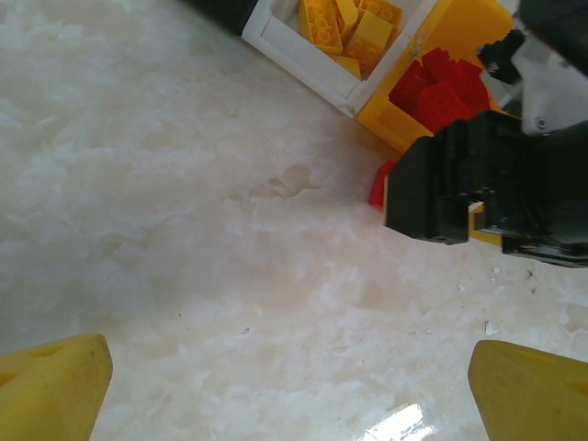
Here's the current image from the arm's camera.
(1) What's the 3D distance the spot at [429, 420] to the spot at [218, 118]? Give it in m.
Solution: approximately 0.294 meters
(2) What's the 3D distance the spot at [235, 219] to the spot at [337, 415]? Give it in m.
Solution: approximately 0.161 meters
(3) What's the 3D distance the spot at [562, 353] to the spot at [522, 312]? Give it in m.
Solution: approximately 0.052 meters
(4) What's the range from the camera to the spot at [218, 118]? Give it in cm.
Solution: approximately 30.6 centimeters
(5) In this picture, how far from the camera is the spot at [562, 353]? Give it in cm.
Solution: approximately 33.0 centimeters
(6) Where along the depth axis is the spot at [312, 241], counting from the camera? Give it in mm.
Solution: approximately 294 millimeters
